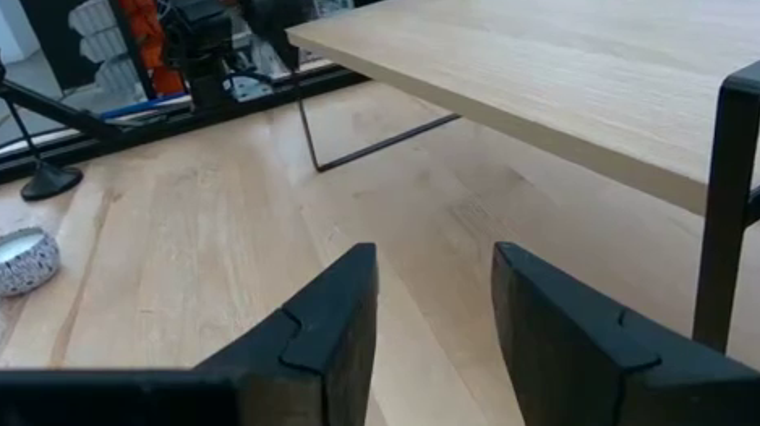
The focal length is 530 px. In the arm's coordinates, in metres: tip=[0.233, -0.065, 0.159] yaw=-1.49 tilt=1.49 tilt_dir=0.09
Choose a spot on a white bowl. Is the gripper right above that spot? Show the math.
White bowl: at (15, 261)
Going straight down, the gripper lands: below the image
Error right in the image ≈ -0.336 m
Error up in the image ≈ 0.262 m
Image right, in the arm's axes = (cos(yaw), sin(yaw)) = (cos(-1.49), sin(-1.49)) = (0.081, -0.997)
Image up, in the arm's axes = (-sin(yaw), cos(yaw)) = (0.997, 0.081)
Move = error right × image right + error up × image up = -0.336 × (0.081, -0.997) + 0.262 × (0.997, 0.081) = (0.234, 0.356) m
New position = tip + move = (0.233, -0.065) + (0.234, 0.356) = (0.467, 0.291) m
Distance to move = √(0.234² + 0.356²) = 0.426 m
Lined up (within 0.02 m)? 0.426 ≥ 0.02, so no
